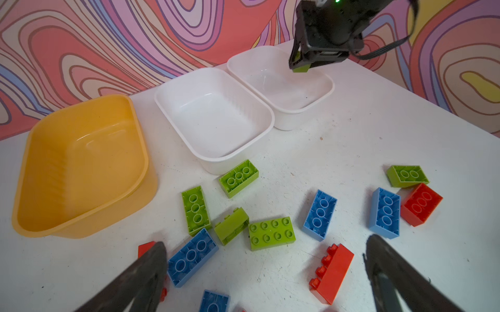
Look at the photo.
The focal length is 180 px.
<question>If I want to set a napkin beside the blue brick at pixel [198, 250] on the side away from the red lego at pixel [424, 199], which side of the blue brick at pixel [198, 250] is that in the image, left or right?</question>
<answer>left</answer>
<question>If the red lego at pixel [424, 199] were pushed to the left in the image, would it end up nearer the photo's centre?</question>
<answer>yes</answer>
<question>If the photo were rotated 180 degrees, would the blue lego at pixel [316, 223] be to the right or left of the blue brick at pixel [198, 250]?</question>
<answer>left</answer>
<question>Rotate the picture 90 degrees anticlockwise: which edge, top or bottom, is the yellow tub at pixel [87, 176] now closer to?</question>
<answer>bottom</answer>
